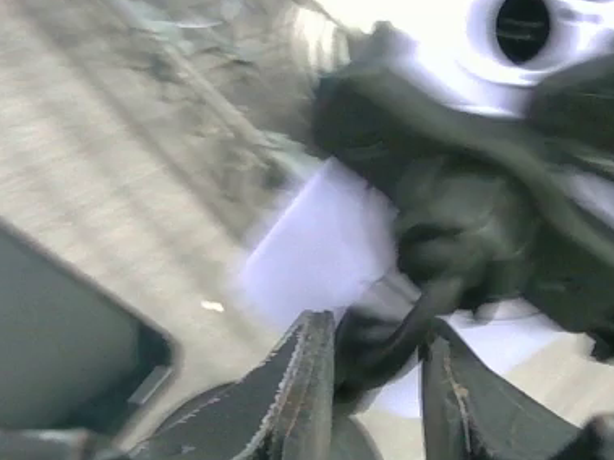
The z-distance from the camera to point [162, 268] is 0.33 metres.
Between point [397, 17] and point [251, 289], the one lying at greater depth is point [397, 17].
Measured from the camera, point [7, 46] is 0.40 metres away.
From the lens, point [102, 274] is about 0.33 metres away.
